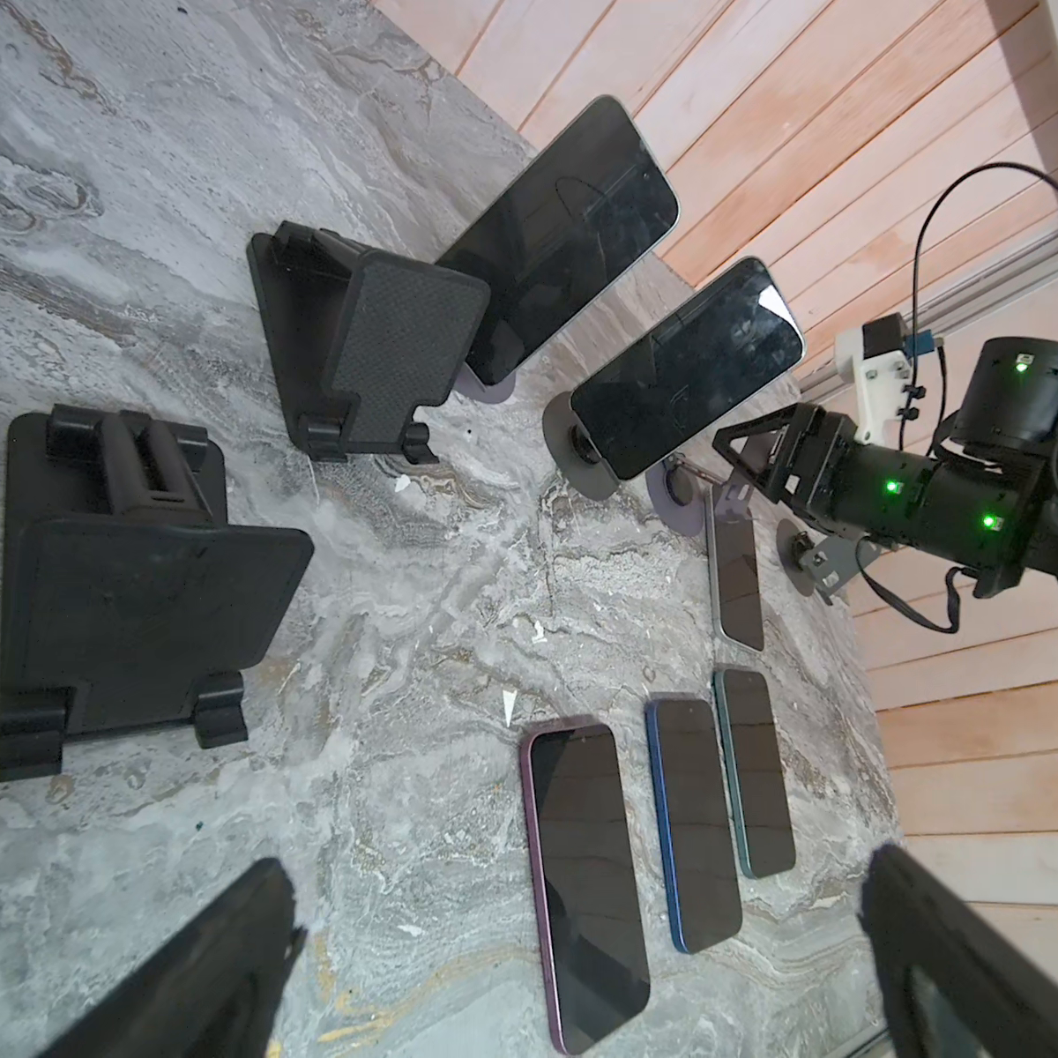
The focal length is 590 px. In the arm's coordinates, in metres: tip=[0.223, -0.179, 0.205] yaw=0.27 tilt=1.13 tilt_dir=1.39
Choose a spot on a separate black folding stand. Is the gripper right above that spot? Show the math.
Separate black folding stand: pixel (144, 592)
Where the gripper would land: (211, 892)
Gap right in the picture ~ -0.056 m
Gap up in the picture ~ 0.071 m
Picture right, in the arm's axes = (cos(yaw), sin(yaw)) = (cos(0.27), sin(0.27)) = (0.964, 0.267)
Picture up, in the arm's axes = (-sin(yaw), cos(yaw)) = (-0.267, 0.964)
Move = gap right * picture right + gap up * picture up = -0.056 * (0.964, 0.267) + 0.071 * (-0.267, 0.964) = (-0.073, 0.053) m
New position = tip + move = (0.223, -0.179) + (-0.073, 0.053) = (0.150, -0.126) m
Length of the move = sqrt((-0.073)**2 + 0.053**2) = 0.090 m
Lined up (within 0.02 m)? 0.090 >= 0.02, so no
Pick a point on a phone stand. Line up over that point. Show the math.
Phone stand: pixel (373, 317)
Where the gripper would land: (211, 892)
Gap right in the picture ~ -0.009 m, ignoring height (the point only appears right of the landing spot because of the viewpoint)
Gap up in the picture ~ 0.206 m
Picture right, in the arm's axes = (cos(yaw), sin(yaw)) = (cos(0.27), sin(0.27)) = (0.964, 0.267)
Picture up, in the arm's axes = (-sin(yaw), cos(yaw)) = (-0.267, 0.964)
Move = gap right * picture right + gap up * picture up = -0.009 * (0.964, 0.267) + 0.206 * (-0.267, 0.964) = (-0.064, 0.196) m
New position = tip + move = (0.223, -0.179) + (-0.064, 0.196) = (0.159, 0.017) m
Length of the move = sqrt((-0.064)**2 + 0.196**2) = 0.206 m
Lined up already (within 0.02 m)? 0.206 >= 0.02, so no
